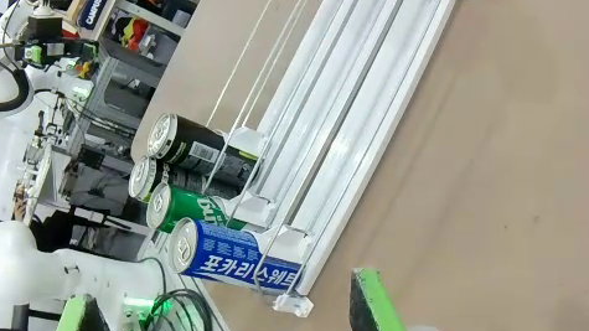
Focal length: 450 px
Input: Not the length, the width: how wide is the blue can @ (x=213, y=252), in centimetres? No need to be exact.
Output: 5 centimetres.
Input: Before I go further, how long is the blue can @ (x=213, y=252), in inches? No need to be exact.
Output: 5 inches.
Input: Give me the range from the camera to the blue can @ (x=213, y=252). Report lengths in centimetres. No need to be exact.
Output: 39 centimetres.
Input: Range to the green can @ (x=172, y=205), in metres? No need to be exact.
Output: 0.45 metres.
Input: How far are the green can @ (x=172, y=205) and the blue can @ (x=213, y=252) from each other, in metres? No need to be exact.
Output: 0.09 metres.
